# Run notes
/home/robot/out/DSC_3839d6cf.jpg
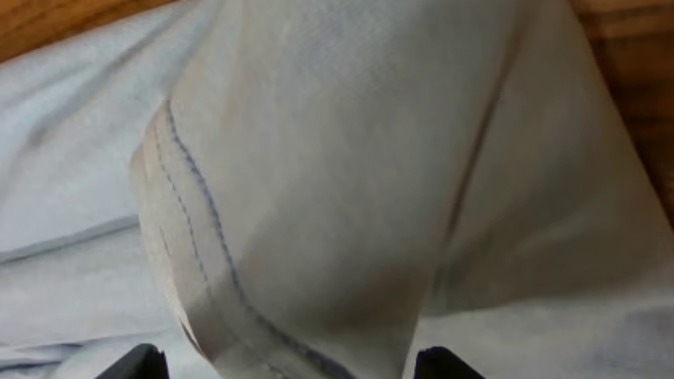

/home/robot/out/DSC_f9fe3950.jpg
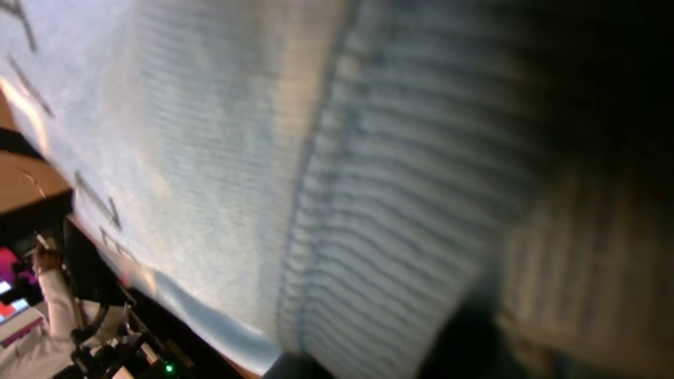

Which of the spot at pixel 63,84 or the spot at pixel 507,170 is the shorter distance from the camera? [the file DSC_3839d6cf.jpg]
spot at pixel 507,170
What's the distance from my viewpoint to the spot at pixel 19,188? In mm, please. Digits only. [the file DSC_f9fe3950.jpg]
161
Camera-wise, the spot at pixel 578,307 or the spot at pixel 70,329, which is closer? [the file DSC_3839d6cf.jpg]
spot at pixel 578,307
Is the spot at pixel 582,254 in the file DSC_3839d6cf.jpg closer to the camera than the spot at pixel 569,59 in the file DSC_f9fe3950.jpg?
no
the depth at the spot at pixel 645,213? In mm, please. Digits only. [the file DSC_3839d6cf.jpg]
120
